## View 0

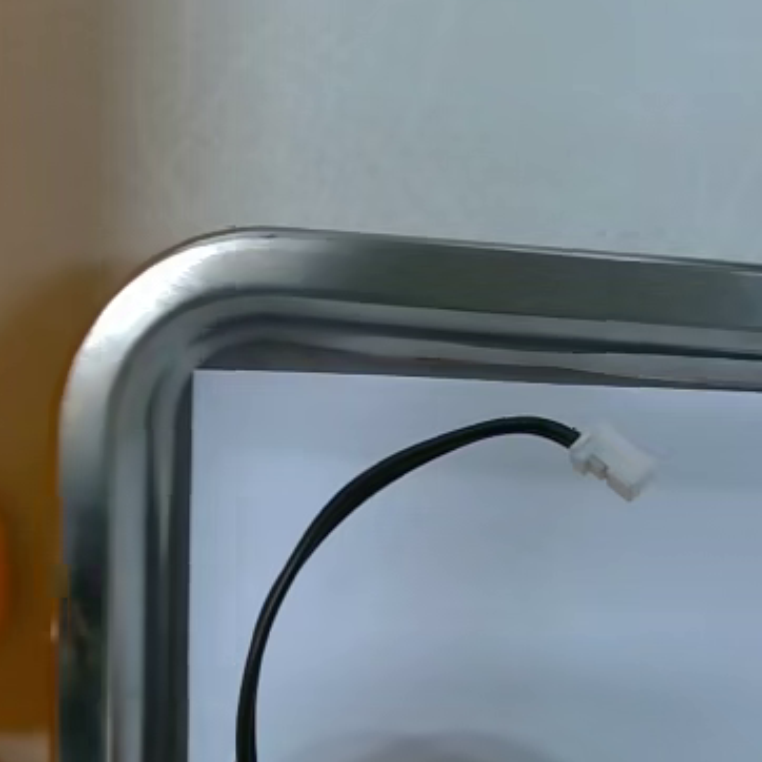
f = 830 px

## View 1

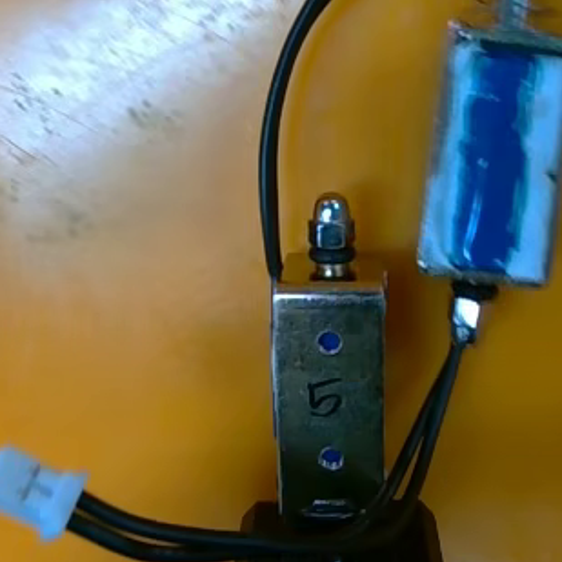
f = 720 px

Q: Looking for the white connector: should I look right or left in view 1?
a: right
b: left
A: b
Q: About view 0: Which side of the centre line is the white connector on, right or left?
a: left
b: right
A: b
